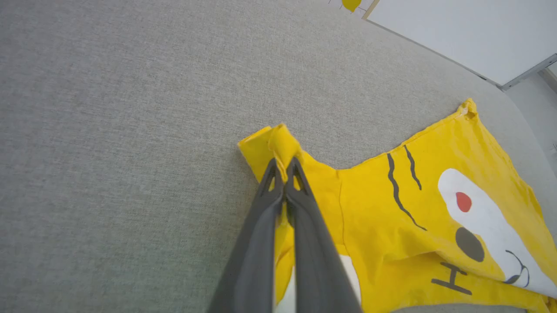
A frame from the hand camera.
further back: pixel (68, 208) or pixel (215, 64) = pixel (215, 64)
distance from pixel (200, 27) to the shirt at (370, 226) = 9.5 in
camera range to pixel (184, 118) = 6.5 in
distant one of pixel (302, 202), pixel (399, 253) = pixel (399, 253)
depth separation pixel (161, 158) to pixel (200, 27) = 2.2 in
